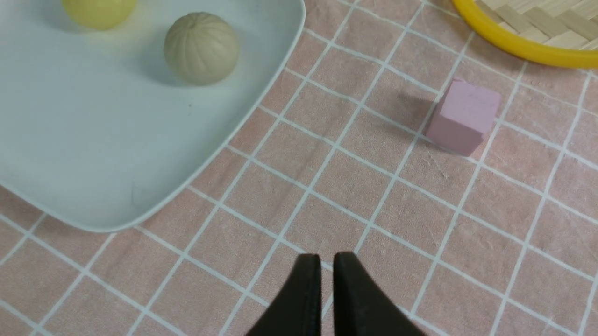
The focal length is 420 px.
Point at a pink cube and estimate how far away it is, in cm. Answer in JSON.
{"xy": [466, 110], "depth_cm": 28.4}
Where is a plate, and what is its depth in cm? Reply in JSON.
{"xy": [115, 132], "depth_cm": 30.9}
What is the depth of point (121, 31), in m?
0.342
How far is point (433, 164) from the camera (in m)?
0.308
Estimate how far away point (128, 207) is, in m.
0.284
